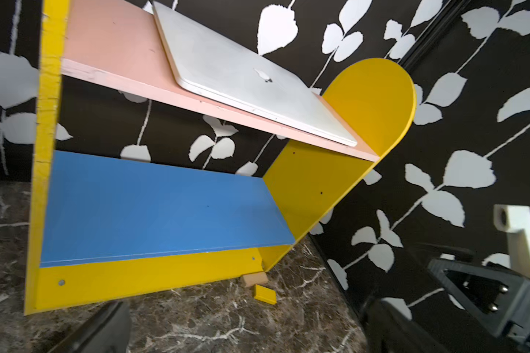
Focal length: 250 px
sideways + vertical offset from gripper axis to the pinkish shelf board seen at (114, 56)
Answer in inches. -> left: 4.5, up: 3.0
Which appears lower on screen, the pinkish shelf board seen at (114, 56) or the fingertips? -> the fingertips
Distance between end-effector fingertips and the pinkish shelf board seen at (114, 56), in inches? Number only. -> 8.6
